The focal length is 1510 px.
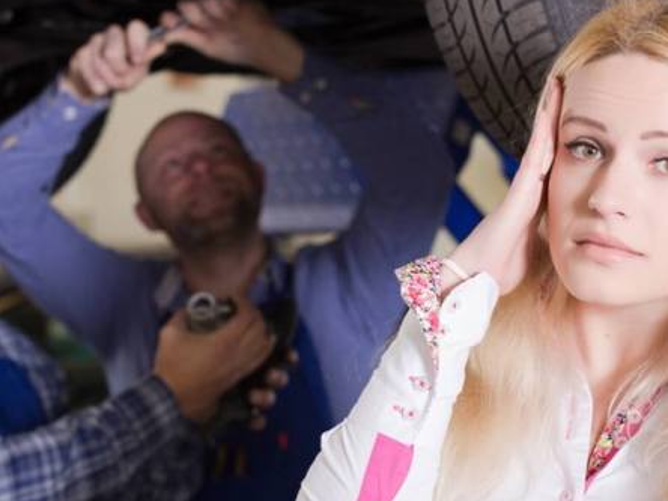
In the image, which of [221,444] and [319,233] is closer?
[221,444]

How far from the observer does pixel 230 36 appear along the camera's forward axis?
2.11m

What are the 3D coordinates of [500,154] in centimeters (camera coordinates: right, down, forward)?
(26, -15, 241)

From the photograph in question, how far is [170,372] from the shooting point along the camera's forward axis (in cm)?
206

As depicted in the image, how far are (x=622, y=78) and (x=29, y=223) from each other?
1.28 m

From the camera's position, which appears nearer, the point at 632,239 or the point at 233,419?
the point at 632,239

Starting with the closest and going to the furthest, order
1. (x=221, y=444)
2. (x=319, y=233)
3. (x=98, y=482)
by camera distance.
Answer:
(x=98, y=482), (x=221, y=444), (x=319, y=233)

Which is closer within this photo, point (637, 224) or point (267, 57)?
point (637, 224)

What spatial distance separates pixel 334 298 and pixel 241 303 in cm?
19

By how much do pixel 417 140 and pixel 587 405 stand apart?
1.03m

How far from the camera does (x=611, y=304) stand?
1.25 meters

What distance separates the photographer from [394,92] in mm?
2360

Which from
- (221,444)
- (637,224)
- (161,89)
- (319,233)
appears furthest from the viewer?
(161,89)

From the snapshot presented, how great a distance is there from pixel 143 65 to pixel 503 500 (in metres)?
1.01

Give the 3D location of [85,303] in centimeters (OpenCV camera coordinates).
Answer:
(-41, 9, 246)

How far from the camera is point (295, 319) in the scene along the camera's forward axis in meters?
2.33

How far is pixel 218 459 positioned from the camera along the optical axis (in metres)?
2.36

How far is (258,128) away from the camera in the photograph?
3257mm

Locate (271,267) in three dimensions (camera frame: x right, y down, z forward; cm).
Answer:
(-10, 3, 248)

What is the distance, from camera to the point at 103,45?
2047mm

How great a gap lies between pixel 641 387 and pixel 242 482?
120 centimetres

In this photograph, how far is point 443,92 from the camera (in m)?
2.62

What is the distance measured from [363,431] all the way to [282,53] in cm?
102
